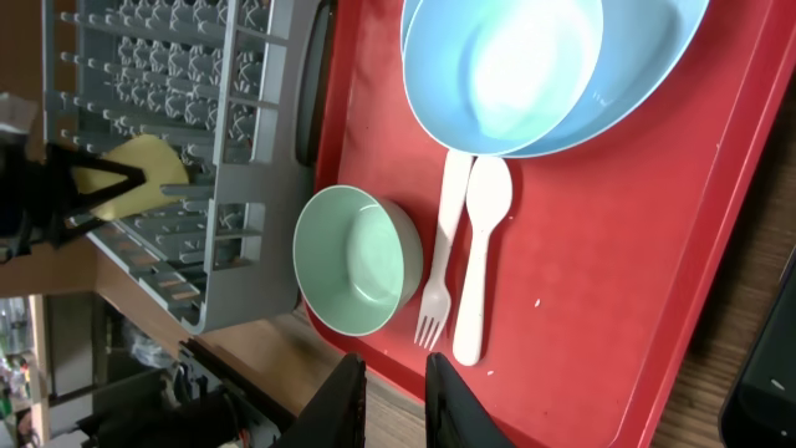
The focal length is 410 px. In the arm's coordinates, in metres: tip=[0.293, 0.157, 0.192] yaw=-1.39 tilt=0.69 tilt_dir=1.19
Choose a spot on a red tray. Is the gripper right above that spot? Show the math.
Red tray: at (597, 286)
Where the gripper would land: (574, 257)
Error right in the picture: about 0.014 m
Error up in the picture: about -0.017 m
Picture right, in the arm's axes = (cos(yaw), sin(yaw)) = (cos(-1.39), sin(-1.39)) = (0.180, -0.984)
Picture up, in the arm's axes = (-sin(yaw), cos(yaw)) = (0.984, 0.180)
Move = error right * picture right + error up * picture up = 0.014 * (0.180, -0.984) + (-0.017) * (0.984, 0.180) = (-0.014, -0.017) m
Goal = tip + move = (0.293, 0.157) + (-0.014, -0.017) = (0.279, 0.140) m
Distance to move = sqrt((-0.014)^2 + (-0.017)^2) = 0.022 m
Lined up (within 0.02 m)? 0.022 >= 0.02, so no
